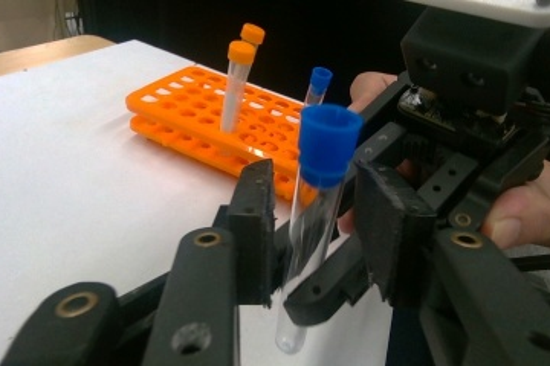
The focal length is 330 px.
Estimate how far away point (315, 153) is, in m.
0.089
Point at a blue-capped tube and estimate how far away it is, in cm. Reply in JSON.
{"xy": [329, 131], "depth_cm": 8.4}
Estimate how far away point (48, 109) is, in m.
0.365
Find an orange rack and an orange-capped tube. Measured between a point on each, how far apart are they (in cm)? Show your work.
Orange rack: at (176, 104), depth ≈ 33.7 cm
Orange-capped tube: at (242, 52), depth ≈ 26.0 cm
Difference in the image plane ≈ 7.9 cm
Depth difference = 33.7 - 26.0 = 7.7 cm
Total distance = √(difference in the image plane² + depth difference²) = √(7.9² + 7.7²) = 11.0 cm
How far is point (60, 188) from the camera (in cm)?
28.3
